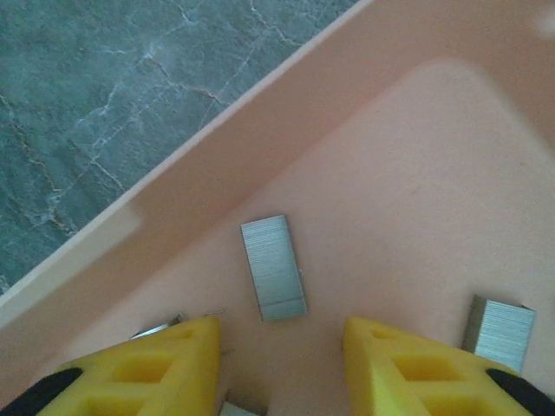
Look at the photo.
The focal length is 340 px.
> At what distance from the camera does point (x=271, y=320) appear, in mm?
Roughly 92 mm.
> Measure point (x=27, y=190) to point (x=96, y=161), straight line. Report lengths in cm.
Roughly 2.4 cm in a straight line.
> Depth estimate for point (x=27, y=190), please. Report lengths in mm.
About 104 mm.
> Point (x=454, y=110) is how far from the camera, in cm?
Somewhere near 9.3 cm.
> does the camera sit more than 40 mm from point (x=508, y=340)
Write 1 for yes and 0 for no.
1
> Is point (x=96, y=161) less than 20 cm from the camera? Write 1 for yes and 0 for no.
1
